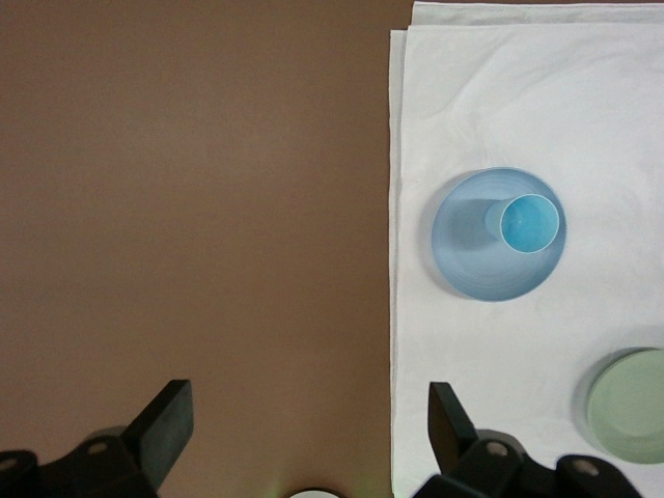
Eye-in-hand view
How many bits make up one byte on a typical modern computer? Eight bits.
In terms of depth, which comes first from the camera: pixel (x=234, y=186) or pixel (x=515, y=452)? pixel (x=515, y=452)
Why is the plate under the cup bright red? It isn't red; it's blue.
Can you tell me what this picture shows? Seen from above, a light blue cup sits on a blue plate on a white cloth, with a green dish nearby, a bare brown surface to the left and black gripper fingers at the bottom edge.
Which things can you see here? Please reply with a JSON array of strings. ["blue plate", "light blue cup", "green round dish", "white cloth", "brown surface", "black gripper fingers", "partly visible white round object"]
